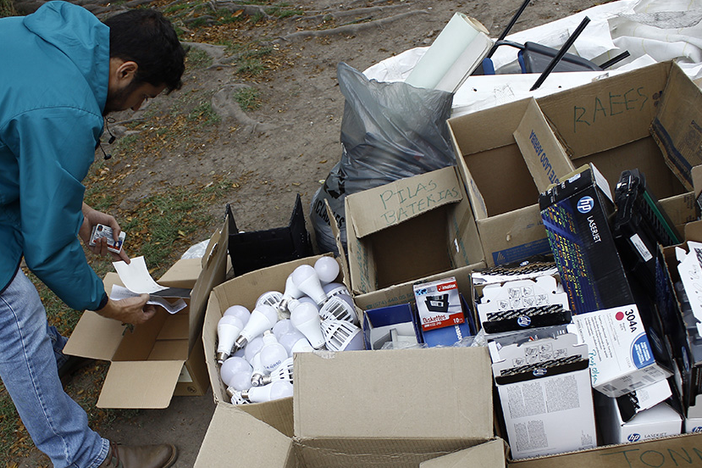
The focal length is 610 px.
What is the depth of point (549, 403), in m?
1.621
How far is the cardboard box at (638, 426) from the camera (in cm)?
158.2
